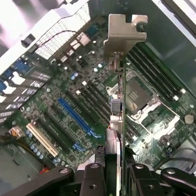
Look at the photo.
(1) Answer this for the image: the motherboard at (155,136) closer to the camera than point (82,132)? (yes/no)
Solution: Yes.
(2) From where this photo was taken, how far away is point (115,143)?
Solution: The depth is 14.0 cm.
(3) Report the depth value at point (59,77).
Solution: It's roughly 37.8 cm from the lens.
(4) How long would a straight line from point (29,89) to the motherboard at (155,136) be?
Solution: Roughly 24.8 cm.
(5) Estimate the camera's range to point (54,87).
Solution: The depth is 37.8 cm.
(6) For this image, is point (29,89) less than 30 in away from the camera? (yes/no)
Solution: Yes.
